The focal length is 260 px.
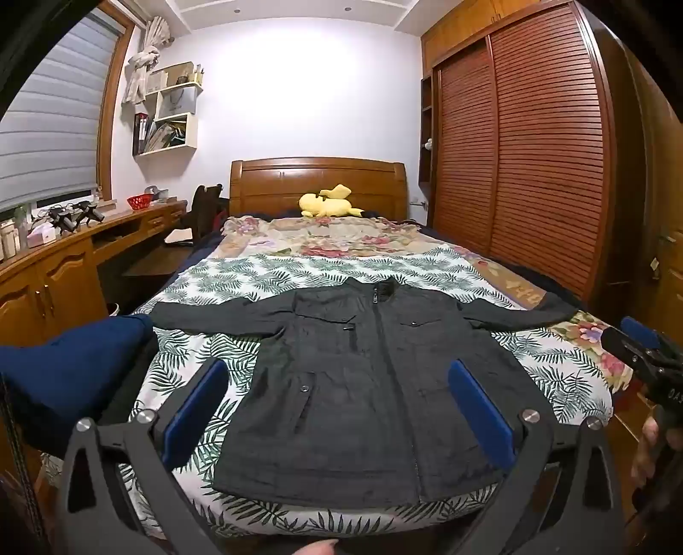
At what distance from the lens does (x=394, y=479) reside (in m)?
0.24

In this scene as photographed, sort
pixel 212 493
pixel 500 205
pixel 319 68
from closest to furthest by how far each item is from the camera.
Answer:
pixel 212 493 → pixel 500 205 → pixel 319 68

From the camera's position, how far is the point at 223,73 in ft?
5.03

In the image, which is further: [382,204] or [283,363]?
[382,204]

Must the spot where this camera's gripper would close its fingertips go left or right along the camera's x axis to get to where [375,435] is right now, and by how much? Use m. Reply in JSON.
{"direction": "right", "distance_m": 0.048}

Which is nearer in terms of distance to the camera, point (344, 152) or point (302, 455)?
point (302, 455)

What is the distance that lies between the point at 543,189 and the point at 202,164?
2346 millimetres

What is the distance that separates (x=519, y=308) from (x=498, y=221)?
0.66 m

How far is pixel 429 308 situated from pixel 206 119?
2.23 meters

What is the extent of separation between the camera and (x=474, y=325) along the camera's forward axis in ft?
1.93

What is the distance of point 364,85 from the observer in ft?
5.87

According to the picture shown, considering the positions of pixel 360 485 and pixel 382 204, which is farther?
pixel 382 204

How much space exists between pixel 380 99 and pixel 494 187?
1393 mm

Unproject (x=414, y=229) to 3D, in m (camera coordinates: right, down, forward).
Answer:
(0.520, -0.382, 1.759)

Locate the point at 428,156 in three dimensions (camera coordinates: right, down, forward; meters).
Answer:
(0.766, -1.100, 1.981)

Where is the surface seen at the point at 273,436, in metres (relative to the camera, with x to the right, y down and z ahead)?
(-0.086, 0.197, 0.290)

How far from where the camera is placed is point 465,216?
1462 millimetres

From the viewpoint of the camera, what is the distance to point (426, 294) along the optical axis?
0.76m

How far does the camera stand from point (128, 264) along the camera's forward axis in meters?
1.19

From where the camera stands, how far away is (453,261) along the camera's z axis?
1.04 meters

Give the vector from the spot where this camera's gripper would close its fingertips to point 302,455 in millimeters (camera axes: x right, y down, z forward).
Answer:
(-46, 174, 139)

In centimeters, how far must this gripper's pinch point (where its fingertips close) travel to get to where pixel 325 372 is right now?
34.4

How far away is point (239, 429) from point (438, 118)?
2.10 metres

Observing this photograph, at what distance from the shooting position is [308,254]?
3.910 feet

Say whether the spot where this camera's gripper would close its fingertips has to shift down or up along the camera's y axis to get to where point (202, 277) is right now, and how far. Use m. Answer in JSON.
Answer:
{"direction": "up", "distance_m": 0.060}

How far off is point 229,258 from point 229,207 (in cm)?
99.0

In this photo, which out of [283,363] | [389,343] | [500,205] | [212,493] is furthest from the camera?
[500,205]
